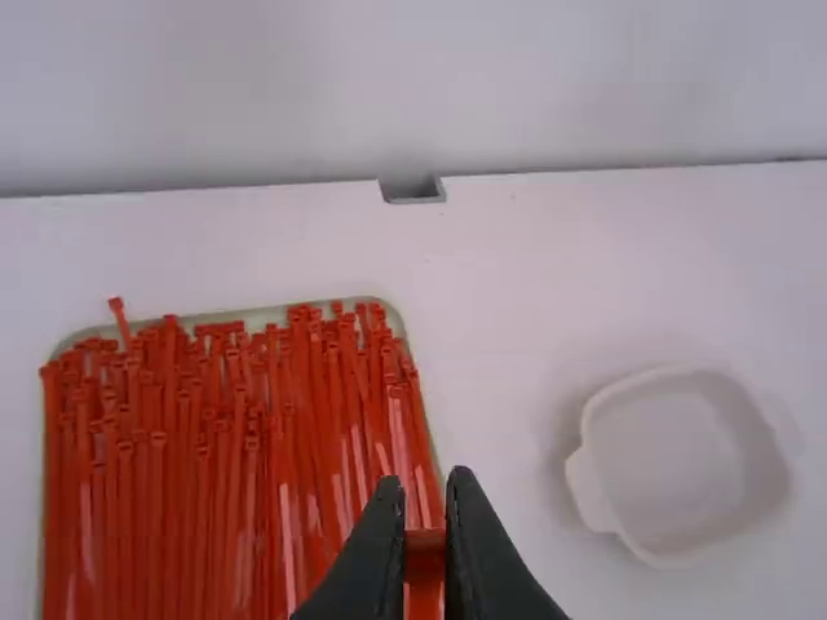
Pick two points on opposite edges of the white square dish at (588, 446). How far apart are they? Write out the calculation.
Actual size ≈ 14.6 cm
Opposite edges: (636, 375), (709, 544)
Apparent size = √((709 − 636)² + (544 − 375)²) = 184 px
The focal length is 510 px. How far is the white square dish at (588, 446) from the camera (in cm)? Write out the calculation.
Depth = focal length × actual size / apparent size = 510 × 14.6 / 184 = 40.5 cm
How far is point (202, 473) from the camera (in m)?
0.34
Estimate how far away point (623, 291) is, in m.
0.52
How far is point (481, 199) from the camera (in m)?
0.53
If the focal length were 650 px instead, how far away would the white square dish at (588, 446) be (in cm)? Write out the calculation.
Depth = focal length × actual size / apparent size = 650 × 14.6 / 184 = 51.6 cm
